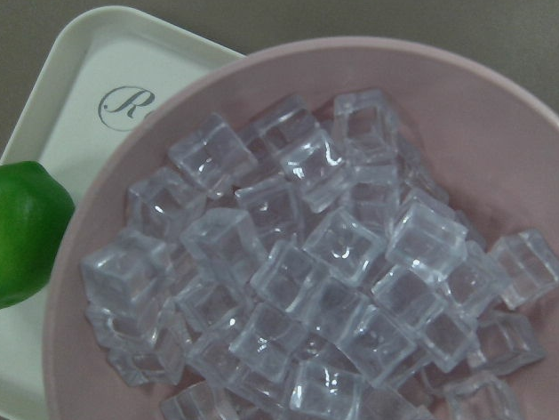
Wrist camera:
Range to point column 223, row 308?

0.161 m

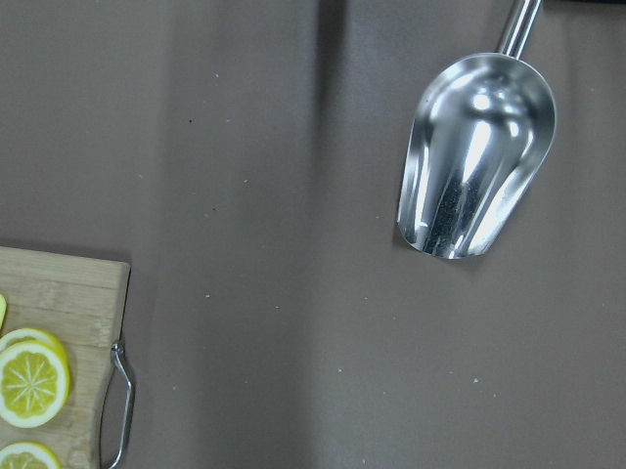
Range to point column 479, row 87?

0.331 m

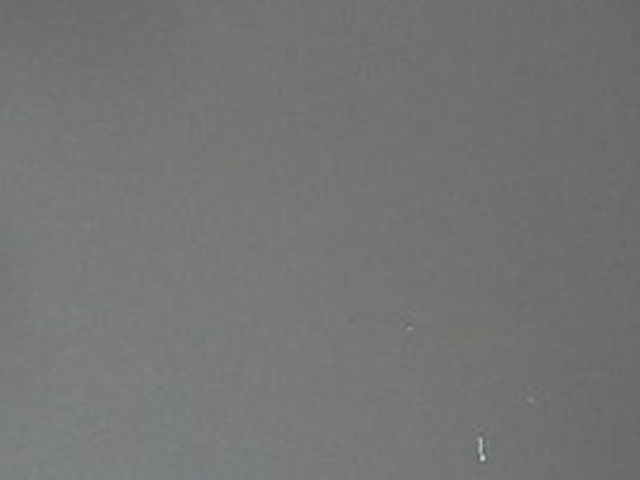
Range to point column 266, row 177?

0.342 m

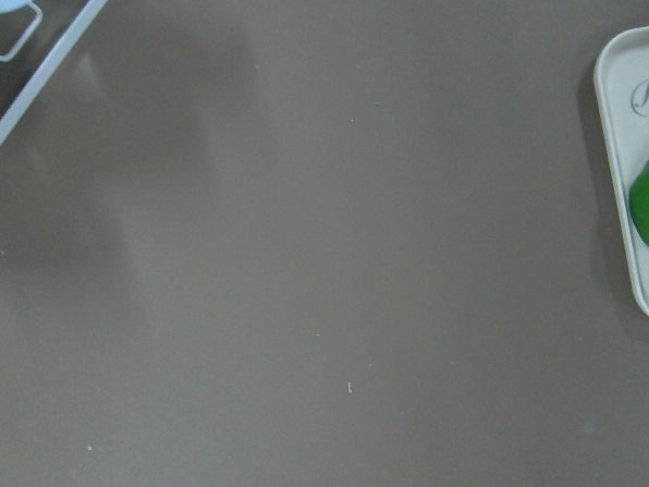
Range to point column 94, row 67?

0.363 m

